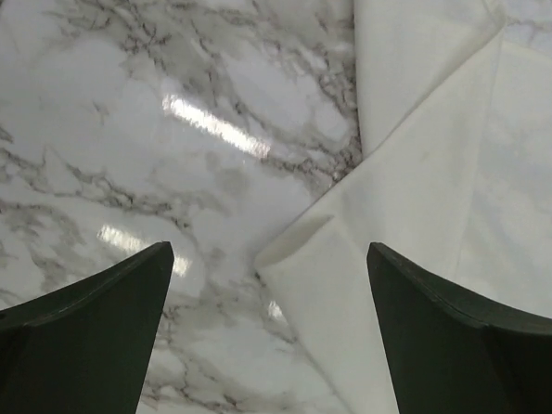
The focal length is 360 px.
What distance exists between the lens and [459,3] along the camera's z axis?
11.66 inches

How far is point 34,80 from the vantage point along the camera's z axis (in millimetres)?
266

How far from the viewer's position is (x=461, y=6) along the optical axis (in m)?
0.296

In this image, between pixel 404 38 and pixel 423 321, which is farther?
pixel 404 38

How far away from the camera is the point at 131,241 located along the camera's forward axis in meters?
0.288

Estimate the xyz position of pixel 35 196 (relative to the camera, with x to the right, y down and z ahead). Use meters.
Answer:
(-0.181, -0.008, 0.276)

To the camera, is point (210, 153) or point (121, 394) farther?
point (210, 153)

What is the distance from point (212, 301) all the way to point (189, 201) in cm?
8.4

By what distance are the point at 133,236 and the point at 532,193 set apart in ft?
1.152

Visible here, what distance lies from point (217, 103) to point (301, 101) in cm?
6.7

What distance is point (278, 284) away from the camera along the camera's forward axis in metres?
0.305

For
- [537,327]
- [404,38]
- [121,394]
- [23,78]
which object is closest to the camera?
[537,327]

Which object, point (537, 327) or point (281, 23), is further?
point (281, 23)

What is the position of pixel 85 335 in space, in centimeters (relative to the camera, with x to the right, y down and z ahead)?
(-4.4, 3.0, 8.4)

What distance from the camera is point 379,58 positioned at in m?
0.293

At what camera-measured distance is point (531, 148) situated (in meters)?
0.318

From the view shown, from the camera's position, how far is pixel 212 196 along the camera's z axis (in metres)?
0.291

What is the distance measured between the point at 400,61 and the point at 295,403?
307mm

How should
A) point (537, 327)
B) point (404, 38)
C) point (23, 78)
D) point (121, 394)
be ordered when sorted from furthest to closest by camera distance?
point (404, 38) > point (23, 78) > point (121, 394) > point (537, 327)

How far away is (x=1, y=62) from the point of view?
263 millimetres

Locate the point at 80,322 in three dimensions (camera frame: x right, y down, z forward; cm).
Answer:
(-4.4, 2.6, 8.1)

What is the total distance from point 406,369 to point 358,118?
23.3 cm

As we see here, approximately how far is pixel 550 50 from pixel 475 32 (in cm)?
7.4
